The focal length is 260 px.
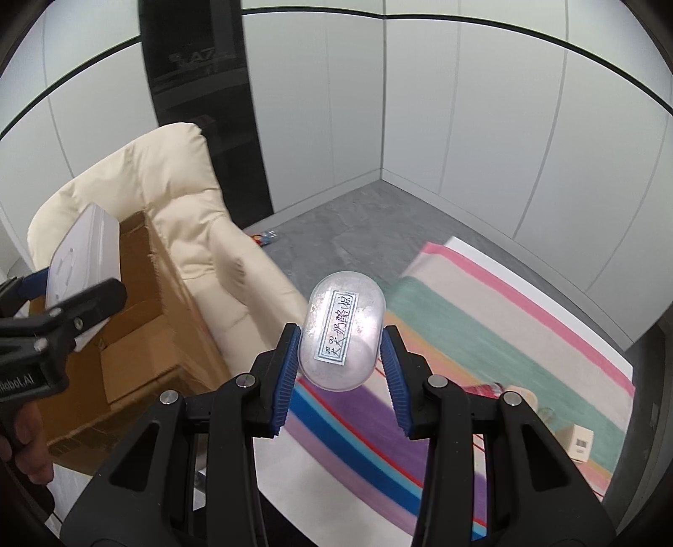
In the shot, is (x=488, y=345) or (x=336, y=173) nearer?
(x=488, y=345)

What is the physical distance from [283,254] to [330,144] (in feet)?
1.944

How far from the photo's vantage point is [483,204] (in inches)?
43.00

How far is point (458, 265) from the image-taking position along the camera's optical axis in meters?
0.443

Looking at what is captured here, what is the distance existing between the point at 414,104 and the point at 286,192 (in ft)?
2.617

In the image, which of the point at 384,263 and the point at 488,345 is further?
the point at 384,263

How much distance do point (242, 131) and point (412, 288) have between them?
0.889 meters

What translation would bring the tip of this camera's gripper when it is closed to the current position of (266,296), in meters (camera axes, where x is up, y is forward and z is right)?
(-0.006, 0.207, -0.096)

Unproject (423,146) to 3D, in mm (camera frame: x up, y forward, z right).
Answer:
(616, 1203, 448)

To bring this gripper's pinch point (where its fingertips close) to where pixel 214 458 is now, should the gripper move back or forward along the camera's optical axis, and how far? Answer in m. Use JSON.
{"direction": "back", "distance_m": 0.086}

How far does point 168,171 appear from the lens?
42.3 centimetres

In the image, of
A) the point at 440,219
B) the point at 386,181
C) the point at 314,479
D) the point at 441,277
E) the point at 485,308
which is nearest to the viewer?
the point at 314,479

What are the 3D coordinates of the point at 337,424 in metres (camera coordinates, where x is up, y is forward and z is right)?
(-0.193, 0.271, 0.000)

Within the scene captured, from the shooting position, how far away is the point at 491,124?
0.844 metres

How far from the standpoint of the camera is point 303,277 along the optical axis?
1.048m

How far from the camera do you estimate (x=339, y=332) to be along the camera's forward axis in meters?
0.114

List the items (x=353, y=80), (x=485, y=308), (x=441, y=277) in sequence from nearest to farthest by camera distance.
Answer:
(x=485, y=308), (x=441, y=277), (x=353, y=80)

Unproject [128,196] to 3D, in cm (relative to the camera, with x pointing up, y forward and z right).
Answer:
(14.6, 40.7, -45.0)

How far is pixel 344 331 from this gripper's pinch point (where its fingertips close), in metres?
0.016

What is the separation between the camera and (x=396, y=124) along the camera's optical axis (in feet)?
4.140

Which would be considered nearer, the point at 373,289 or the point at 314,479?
the point at 373,289

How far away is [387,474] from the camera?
223 millimetres

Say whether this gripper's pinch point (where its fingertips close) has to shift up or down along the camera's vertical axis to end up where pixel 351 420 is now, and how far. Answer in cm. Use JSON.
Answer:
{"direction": "down", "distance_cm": 15.2}

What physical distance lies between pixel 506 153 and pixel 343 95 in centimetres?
79.2

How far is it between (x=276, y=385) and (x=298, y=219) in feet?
4.208

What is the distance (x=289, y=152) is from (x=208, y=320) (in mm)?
892

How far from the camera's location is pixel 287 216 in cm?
129.4
